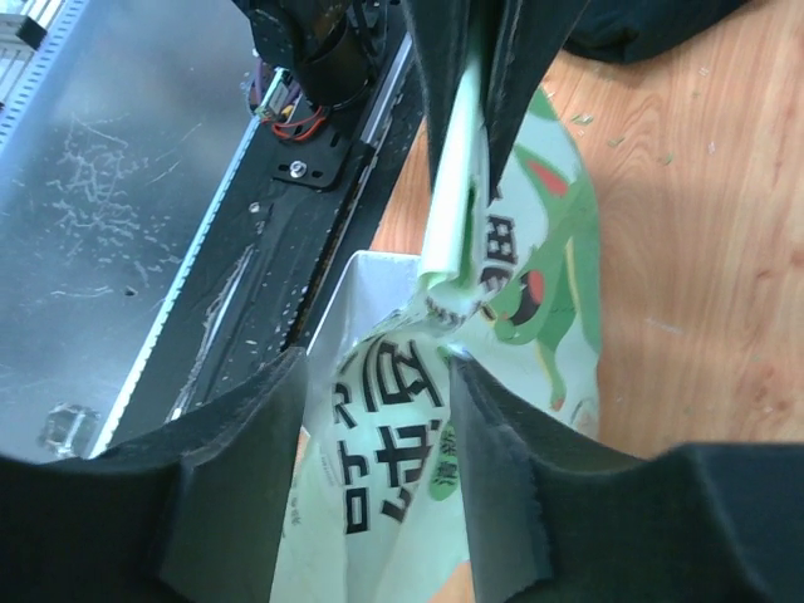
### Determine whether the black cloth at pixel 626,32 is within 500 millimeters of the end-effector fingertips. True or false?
true

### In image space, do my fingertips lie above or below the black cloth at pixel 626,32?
below

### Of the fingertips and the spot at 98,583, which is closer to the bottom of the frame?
the spot at 98,583

